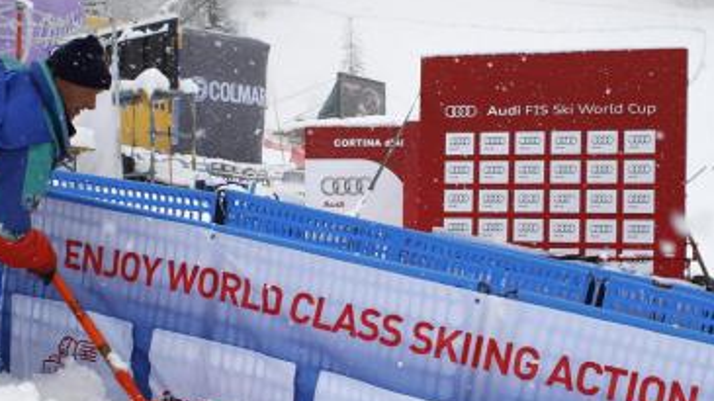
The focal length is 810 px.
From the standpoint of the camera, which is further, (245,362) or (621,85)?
(621,85)

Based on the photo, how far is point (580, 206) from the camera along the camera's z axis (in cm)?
645

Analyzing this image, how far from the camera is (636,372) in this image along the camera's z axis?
11.2ft

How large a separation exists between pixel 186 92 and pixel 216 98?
23.8 feet

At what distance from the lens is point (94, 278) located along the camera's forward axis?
4.24 meters

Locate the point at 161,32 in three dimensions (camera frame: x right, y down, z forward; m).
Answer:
(-4.51, -3.90, 19.09)

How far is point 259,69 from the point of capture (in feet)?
82.8

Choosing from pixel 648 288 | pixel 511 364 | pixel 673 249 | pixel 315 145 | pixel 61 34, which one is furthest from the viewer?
pixel 61 34

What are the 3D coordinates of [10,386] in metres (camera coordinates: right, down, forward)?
(-1.45, 0.78, 3.51)

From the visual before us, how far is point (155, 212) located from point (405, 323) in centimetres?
150

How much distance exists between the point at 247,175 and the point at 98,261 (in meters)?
18.1

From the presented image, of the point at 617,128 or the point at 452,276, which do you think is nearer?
the point at 452,276

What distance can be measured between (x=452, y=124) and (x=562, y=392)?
364 centimetres

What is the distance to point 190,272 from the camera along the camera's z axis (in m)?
4.07

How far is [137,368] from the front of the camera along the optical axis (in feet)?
13.6

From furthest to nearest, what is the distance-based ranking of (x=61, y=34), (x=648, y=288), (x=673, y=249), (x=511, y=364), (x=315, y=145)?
1. (x=61, y=34)
2. (x=315, y=145)
3. (x=673, y=249)
4. (x=648, y=288)
5. (x=511, y=364)

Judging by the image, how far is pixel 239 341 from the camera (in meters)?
3.98

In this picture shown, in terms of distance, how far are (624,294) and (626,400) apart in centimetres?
95

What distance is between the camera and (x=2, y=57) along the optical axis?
3.94 metres

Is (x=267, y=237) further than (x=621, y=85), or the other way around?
(x=621, y=85)

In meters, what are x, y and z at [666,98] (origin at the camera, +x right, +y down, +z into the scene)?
(2.46, -0.81, 6.26)

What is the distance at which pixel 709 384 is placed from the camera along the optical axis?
334 centimetres

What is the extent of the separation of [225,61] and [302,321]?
21585 mm
